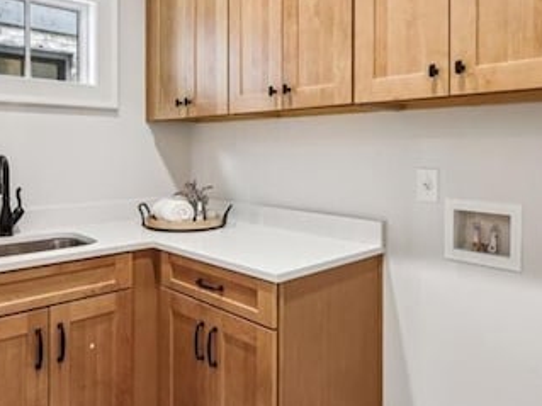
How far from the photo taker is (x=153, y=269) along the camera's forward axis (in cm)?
210

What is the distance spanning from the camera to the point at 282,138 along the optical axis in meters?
2.32

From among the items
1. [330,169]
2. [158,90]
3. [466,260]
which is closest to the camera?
[466,260]

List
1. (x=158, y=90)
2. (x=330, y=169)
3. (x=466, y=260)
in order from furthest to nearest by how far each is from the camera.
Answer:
(x=158, y=90) > (x=330, y=169) > (x=466, y=260)

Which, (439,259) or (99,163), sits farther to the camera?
(99,163)

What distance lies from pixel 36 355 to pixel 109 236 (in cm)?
56

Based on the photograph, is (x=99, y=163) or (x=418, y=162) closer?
(x=418, y=162)

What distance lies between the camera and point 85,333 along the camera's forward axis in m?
1.93

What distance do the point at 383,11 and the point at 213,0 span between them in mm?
913

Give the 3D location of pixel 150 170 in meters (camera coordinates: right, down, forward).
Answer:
(-0.67, -0.19, 2.69)

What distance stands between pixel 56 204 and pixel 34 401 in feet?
2.97

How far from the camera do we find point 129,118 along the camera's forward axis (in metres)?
2.57

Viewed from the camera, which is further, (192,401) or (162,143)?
(162,143)

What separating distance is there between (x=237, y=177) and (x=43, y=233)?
3.18 feet

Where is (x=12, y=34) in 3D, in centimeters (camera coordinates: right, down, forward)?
(-121, -79, 219)

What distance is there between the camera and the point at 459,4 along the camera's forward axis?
4.36 feet

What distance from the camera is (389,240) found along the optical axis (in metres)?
1.93

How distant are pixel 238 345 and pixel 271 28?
118 centimetres

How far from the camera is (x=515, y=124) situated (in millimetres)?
1572

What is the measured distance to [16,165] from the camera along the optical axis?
86.7 inches

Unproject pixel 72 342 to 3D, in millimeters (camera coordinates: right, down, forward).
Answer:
(-750, 516, 1894)

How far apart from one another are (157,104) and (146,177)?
0.41 metres

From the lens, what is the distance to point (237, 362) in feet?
5.70
